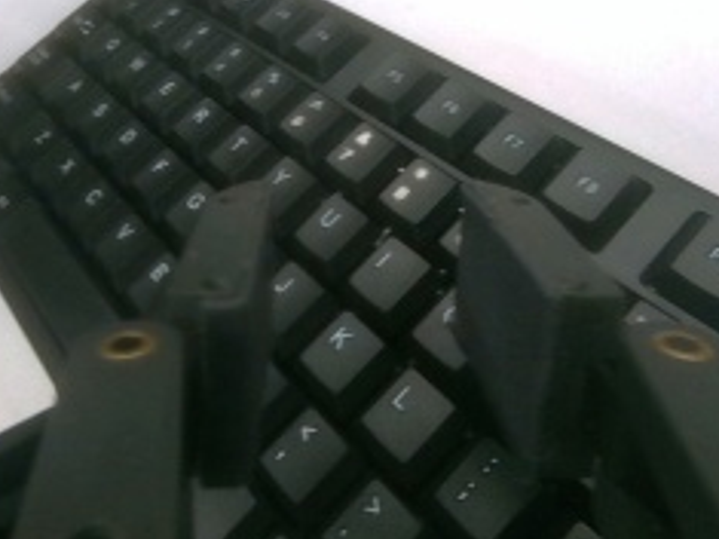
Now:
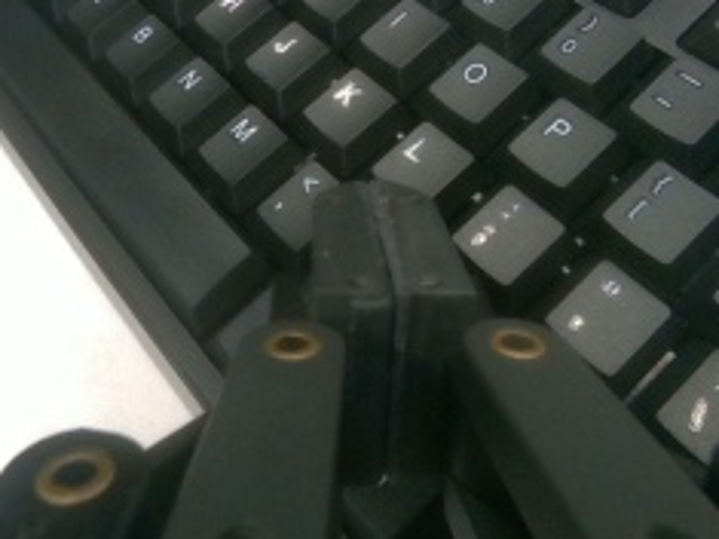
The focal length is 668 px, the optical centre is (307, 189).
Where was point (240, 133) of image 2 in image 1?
hidden
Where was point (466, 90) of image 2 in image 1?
[445, 336]
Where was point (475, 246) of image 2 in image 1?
[458, 504]
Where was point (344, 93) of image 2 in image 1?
[336, 337]
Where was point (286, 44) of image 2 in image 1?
[284, 285]
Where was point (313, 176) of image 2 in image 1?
[310, 425]
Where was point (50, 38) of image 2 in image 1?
[81, 273]
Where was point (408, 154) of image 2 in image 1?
[395, 404]
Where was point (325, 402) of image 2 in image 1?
on the gripper
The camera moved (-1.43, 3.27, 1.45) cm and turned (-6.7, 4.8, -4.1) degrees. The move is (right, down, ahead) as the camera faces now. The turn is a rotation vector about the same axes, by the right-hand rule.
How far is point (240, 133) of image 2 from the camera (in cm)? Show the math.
In image 1: hidden, so can't triangulate
Depth by eye ≈ 12.8 cm
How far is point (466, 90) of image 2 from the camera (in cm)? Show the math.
In image 1: (445, 336)
Lens distortion: small
Corrected for the turn = (445, 336) rotated by (6.7, -4.8, 4.1) degrees = (378, 262)
Parallax in y = 262 - 90 = 172 px
Pixels from centre = 262 - 189 = 73 px
Depth = (focal length · move down - pixels from centre · move ahead) / parallax = (668 · 3.27 - 73 · 1.45) / 172 = (2184.36 - 105.85) / 172 = 2078.51 / 172 = 12.1 cm
